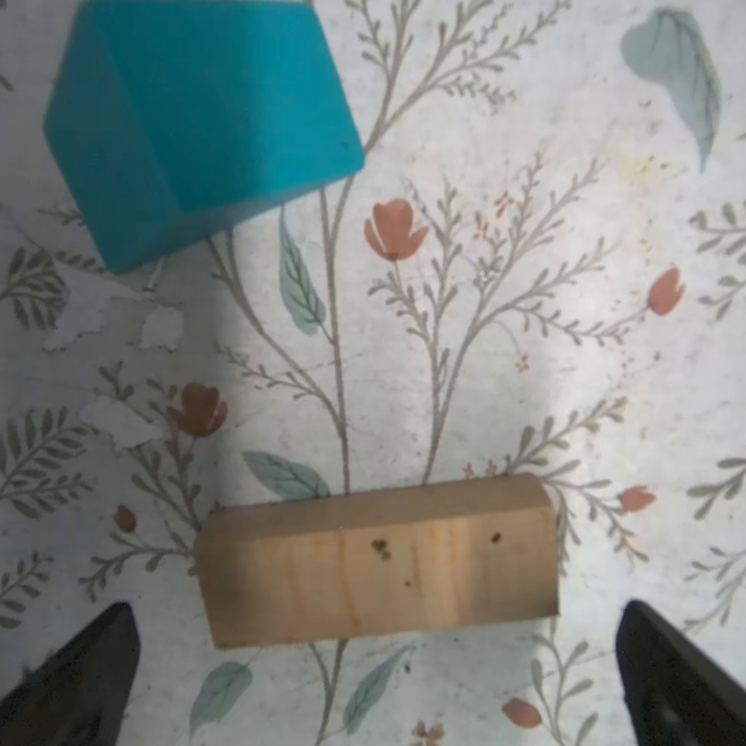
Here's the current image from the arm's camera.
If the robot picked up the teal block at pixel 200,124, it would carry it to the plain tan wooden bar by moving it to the right in the frame.
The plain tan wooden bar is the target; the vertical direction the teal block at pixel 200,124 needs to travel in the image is down.
